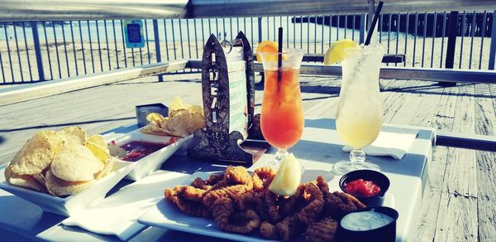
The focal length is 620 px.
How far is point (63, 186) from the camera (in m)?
0.85
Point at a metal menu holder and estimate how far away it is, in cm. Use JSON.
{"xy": [226, 101], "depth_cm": 104.0}
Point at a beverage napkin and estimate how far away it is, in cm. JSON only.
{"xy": [390, 142], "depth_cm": 112.6}
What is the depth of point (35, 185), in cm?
86.3
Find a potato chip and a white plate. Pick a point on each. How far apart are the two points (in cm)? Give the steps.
Potato chip: pixel (76, 164), depth ≈ 85.0 cm
White plate: pixel (151, 157), depth ≈ 99.6 cm
Difference across the image ≈ 8.0 cm
Depth difference = 99.6 - 85.0 = 14.6 cm
Total distance = √(difference across the image² + depth difference²) = √(8.0² + 14.6²) = 16.6 cm
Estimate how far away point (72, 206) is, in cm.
85.5
